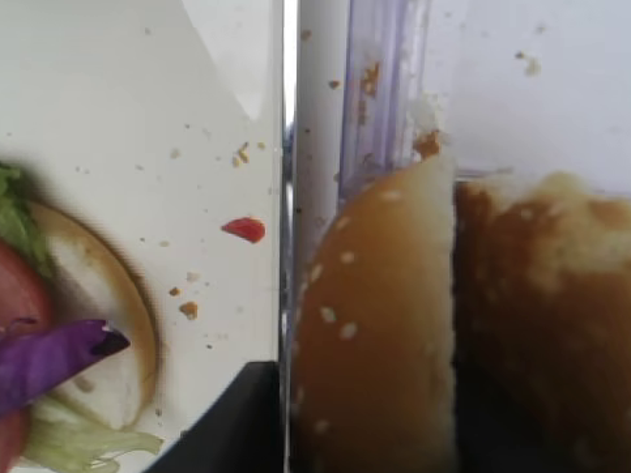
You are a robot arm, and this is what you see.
> Estimate the distance between the camera and the point at (622,320). (in inches) Answer in a sentence.
The camera depth at the point at (622,320) is 3in.
> Estimate, in the real 3D scene, the distance from the point at (430,52) to the point at (38,167). (in inches) Answer in a sentence.
The 3D distance between the point at (430,52) and the point at (38,167) comes to 4in.
> Which sits in front relative to the camera, the point at (430,52) or the point at (97,395)? Answer in a sentence.
Between the point at (430,52) and the point at (97,395), the one more in the foreground is the point at (430,52).
> Depth order question: does the point at (621,157) come after the point at (38,167) going away from the camera? True or false?
False
> Depth estimate for the point at (473,123), please. (in inches) Answer in a sentence.
The point at (473,123) has a depth from the camera of 6in.
> Give me the depth of the point at (171,329). (in inches) Answer in a sentence.
The z-distance from the camera to the point at (171,329) is 8in.
> How far off is the point at (621,157) from the point at (97,395), in inches? Answer in a sentence.
The direct distance between the point at (97,395) and the point at (621,157) works out to 6in.
